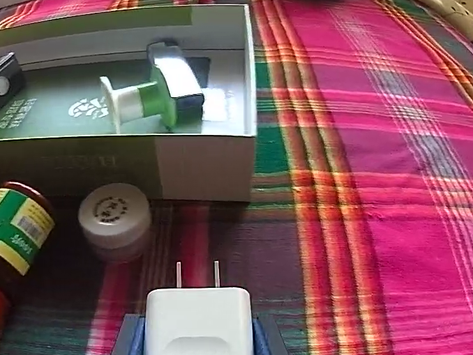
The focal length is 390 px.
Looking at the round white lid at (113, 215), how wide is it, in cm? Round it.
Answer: Around 3 centimetres.
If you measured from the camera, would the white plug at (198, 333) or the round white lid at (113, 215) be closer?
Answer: The white plug.
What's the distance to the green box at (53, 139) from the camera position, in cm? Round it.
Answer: Around 15 centimetres.
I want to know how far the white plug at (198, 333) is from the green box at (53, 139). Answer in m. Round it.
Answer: Around 0.09 metres.
